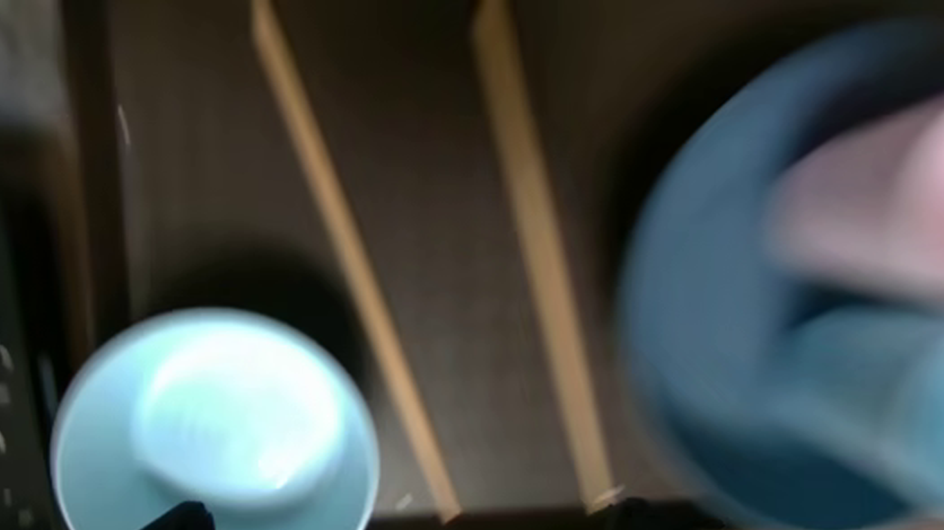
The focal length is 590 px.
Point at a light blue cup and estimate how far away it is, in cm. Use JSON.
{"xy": [212, 412], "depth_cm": 25.8}
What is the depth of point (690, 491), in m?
0.291
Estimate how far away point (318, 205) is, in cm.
25.4
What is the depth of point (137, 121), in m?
0.241
